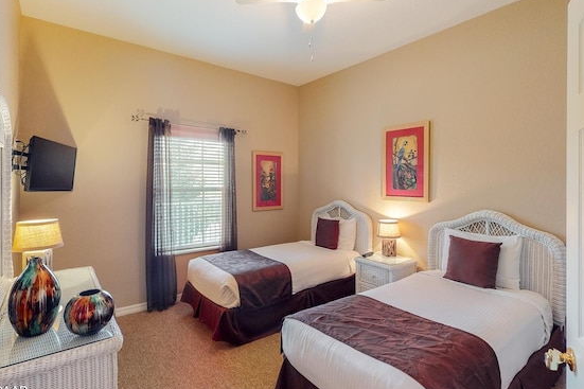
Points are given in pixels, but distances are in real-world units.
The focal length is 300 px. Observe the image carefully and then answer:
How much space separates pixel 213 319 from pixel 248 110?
281 centimetres

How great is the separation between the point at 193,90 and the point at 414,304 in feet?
11.2

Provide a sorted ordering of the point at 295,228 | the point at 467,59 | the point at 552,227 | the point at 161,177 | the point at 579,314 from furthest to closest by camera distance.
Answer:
the point at 295,228 → the point at 161,177 → the point at 467,59 → the point at 552,227 → the point at 579,314

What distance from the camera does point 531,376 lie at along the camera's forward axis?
6.70 feet

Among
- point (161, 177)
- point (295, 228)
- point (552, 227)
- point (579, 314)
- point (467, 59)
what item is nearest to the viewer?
point (579, 314)

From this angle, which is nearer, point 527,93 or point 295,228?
point 527,93

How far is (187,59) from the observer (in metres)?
3.77

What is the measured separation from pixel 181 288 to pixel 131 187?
141 cm

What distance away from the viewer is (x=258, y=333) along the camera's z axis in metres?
3.00

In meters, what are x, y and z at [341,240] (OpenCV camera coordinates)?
(0.63, 0.58, 3.95)

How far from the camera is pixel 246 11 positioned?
2.72 meters

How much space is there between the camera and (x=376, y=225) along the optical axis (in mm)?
3885

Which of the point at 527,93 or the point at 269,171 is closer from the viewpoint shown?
the point at 527,93

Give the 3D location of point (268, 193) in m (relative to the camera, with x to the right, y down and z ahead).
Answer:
(-0.36, -0.02, 4.62)

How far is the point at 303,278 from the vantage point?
3.27 metres

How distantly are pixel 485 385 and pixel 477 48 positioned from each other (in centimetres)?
283

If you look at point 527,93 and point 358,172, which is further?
point 358,172

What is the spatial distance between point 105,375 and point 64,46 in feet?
10.6

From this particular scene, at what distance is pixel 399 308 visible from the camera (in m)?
2.17

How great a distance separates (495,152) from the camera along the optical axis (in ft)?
9.32

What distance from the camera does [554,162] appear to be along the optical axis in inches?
99.0

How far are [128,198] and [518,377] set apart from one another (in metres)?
3.76

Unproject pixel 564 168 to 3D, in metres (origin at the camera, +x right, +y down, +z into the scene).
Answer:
(2.14, -0.21, 2.46)
